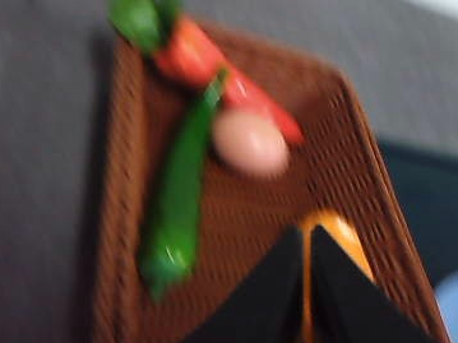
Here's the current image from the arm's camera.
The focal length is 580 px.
[request] What's the left-right, up-down, front-back correction to get the jaws on the green pepper at pixel 167,249? A rough figure will do. Use a full sentence.
[reply] Reaching the green pepper at pixel 167,249 means the fingers travel 7 centimeters left, 11 centimeters down and 16 centimeters forward.
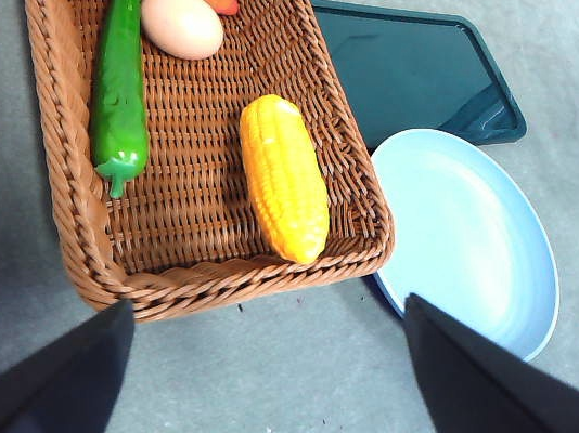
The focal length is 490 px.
[request] What's the left-right, up-down, front-back correction to get the jaws on the tan egg? A rough figure will do. Use a full sentence.
[reply] Reaching the tan egg means the fingers travel 6 centimeters left, 6 centimeters up and 25 centimeters forward.
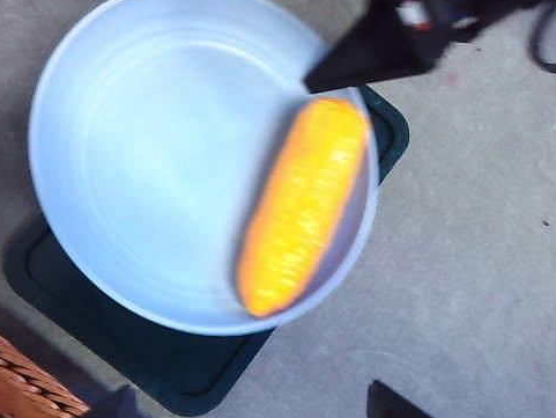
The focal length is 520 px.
[request] What's the left-right, up-down, front-back correction to get the jaws on the brown wicker basket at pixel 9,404? A rough figure will do. Use a full sentence.
[reply] Reaching the brown wicker basket means the fingers travel 14 centimeters left, 10 centimeters down and 14 centimeters forward.
